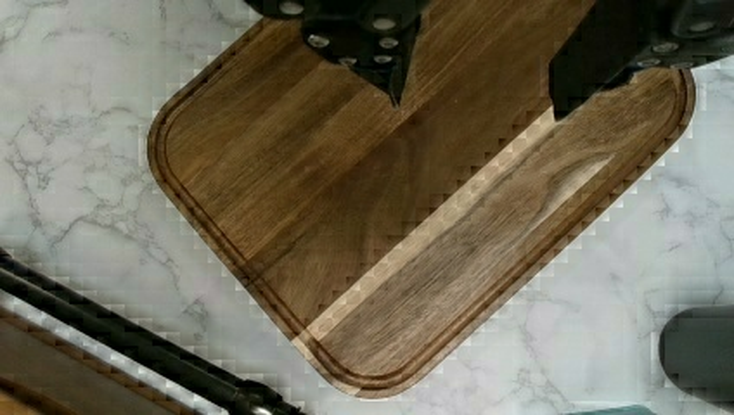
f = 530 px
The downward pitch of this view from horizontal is 82 deg.
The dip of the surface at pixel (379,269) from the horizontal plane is 1 deg.
